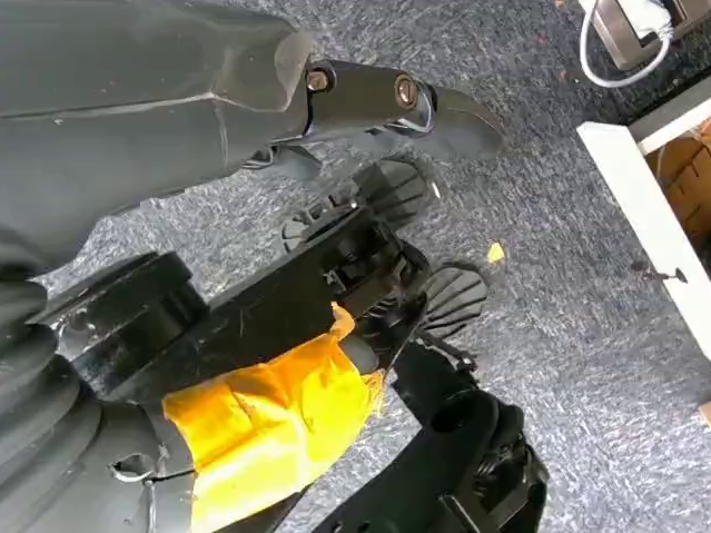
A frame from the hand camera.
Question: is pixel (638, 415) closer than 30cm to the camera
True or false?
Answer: False.

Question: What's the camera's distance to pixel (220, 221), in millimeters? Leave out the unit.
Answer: 804

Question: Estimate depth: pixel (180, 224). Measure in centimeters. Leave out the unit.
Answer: 81.7

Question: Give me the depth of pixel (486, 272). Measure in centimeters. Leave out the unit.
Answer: 74.9

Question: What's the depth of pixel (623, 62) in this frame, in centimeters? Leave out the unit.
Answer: 61.1

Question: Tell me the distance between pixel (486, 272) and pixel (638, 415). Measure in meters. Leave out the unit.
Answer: 0.375

